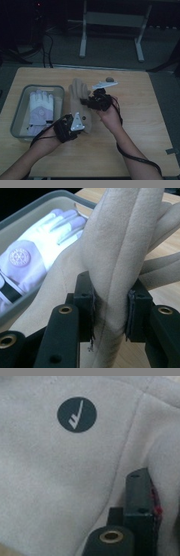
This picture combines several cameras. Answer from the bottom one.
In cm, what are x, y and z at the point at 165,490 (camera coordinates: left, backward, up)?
(-2.6, -9.4, -0.8)

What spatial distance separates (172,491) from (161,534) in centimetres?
1.6

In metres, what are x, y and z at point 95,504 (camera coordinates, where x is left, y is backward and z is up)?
(-0.003, -0.148, -0.020)

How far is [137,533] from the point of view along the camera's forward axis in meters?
0.08

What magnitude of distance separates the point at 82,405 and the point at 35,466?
0.142 ft

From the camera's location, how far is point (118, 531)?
7.3 centimetres

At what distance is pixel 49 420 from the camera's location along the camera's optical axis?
16.6 cm

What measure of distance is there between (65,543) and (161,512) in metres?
0.07

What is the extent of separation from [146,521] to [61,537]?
0.255 ft

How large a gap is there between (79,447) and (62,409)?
0.087 ft

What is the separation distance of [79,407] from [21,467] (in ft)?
0.15

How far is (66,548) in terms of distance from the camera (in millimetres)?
141

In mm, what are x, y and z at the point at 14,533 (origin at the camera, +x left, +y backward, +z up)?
(37, -149, -34)

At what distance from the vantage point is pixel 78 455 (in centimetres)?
15.7

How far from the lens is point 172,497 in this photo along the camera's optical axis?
91 millimetres

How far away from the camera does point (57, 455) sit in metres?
0.16

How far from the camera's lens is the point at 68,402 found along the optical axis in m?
0.17

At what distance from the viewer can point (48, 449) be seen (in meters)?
0.16
